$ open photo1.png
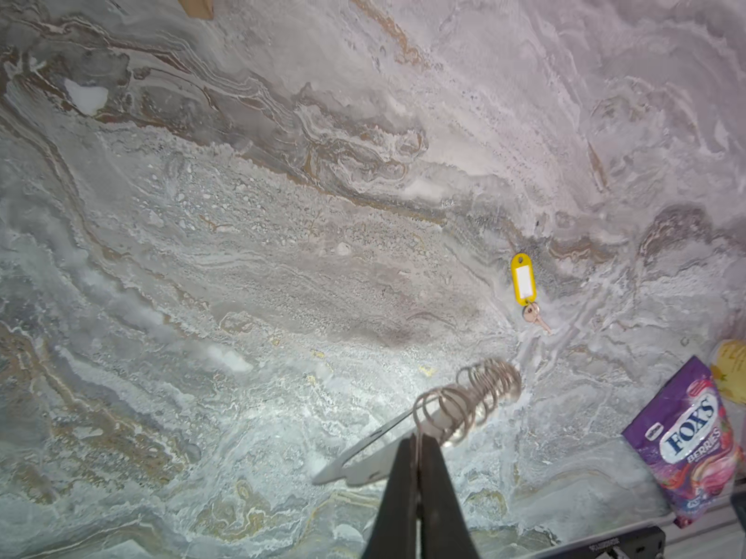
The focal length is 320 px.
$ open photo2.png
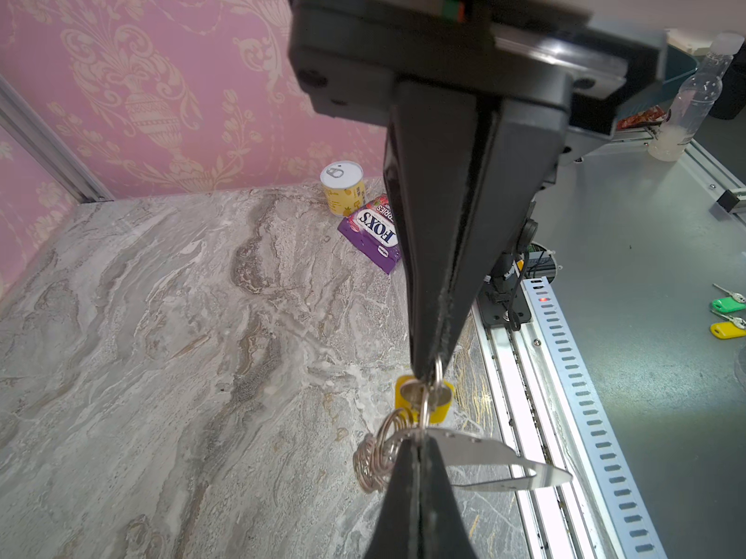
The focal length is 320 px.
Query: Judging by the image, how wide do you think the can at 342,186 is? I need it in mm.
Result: Around 67 mm
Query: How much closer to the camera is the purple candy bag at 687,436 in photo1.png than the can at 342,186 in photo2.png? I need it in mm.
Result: 163 mm
